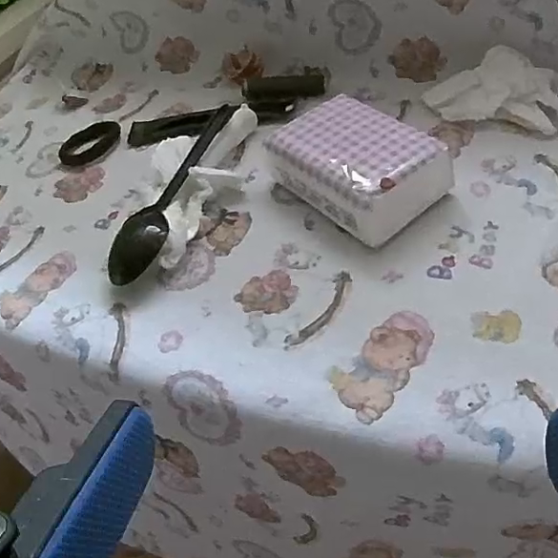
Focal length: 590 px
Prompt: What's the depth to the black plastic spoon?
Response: approximately 9.6 inches

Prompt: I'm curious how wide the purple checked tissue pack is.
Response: approximately 3.0 inches

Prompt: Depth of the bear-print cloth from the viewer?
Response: approximately 9.2 inches

